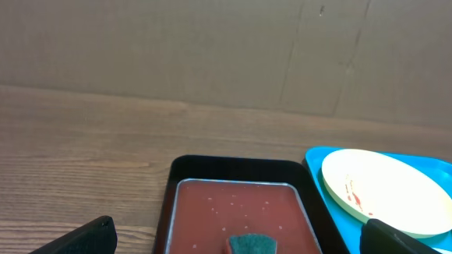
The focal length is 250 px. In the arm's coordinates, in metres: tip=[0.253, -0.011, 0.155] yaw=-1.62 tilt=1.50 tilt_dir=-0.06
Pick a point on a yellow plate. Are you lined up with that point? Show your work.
Yellow plate: pixel (383, 191)
Going straight down, the gripper lands: below the picture
Offset right in the picture: about 0.252 m
Offset up in the picture: about 0.240 m
Picture right, in the arm's axes = (cos(yaw), sin(yaw)) = (cos(-1.62), sin(-1.62)) = (-0.049, -0.999)
Picture up, in the arm's axes = (-sin(yaw), cos(yaw)) = (0.999, -0.049)
Move = offset right * picture right + offset up * picture up = 0.252 * (-0.049, -0.999) + 0.240 * (0.999, -0.049) = (0.227, -0.264) m
Target = tip + move = (0.253, -0.011) + (0.227, -0.264) = (0.480, -0.275) m
Distance to move = sqrt(0.227^2 + (-0.264)^2) = 0.348 m
Lined up (within 0.02 m)? 0.348 >= 0.02, so no
